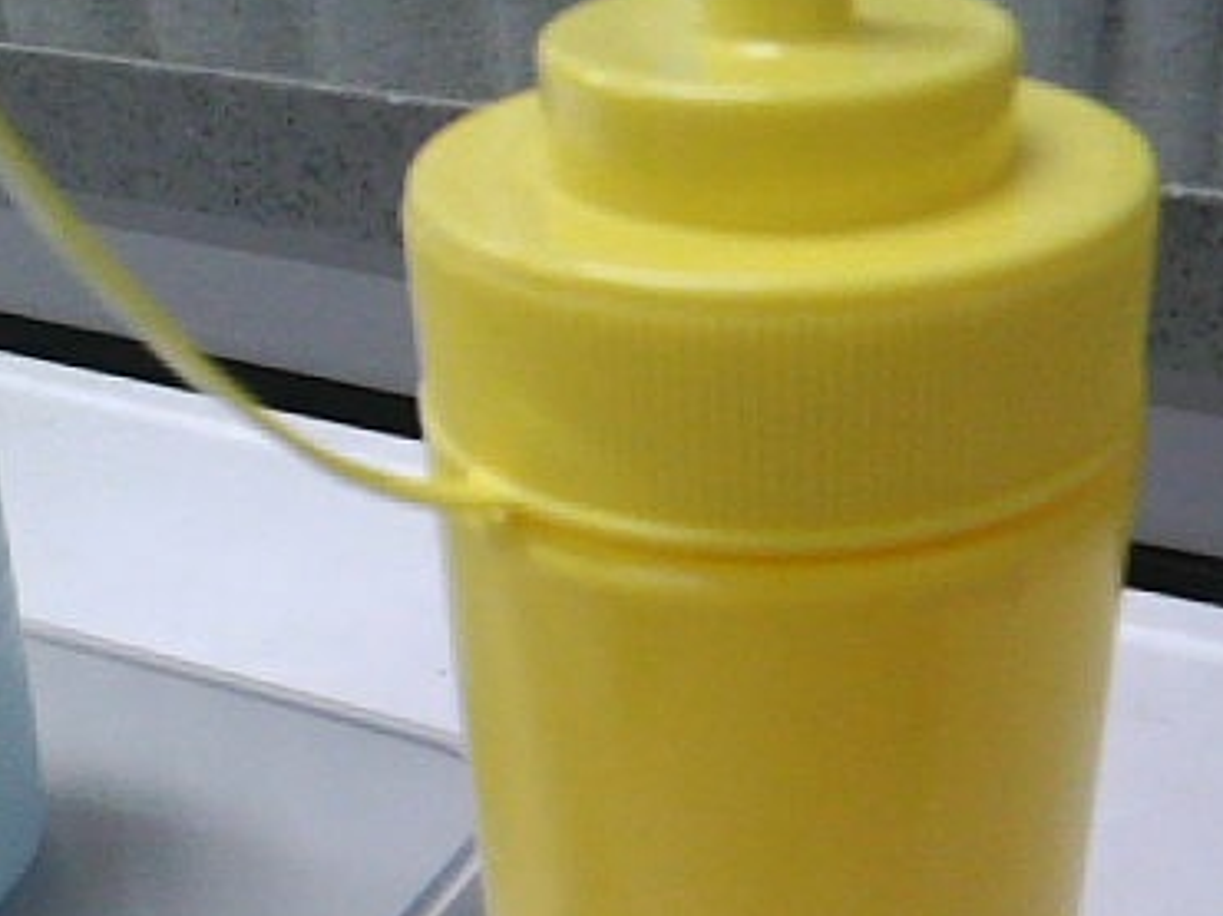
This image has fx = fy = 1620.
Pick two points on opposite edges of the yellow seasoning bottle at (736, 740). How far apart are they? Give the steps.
Actual span ≈ 5.5 cm
Opposite edges: (474, 740), (1095, 740)
Span in the image = 1095 - 474 = 621 px
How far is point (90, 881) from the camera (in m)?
0.255
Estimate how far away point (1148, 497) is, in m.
0.393
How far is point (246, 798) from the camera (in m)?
0.273
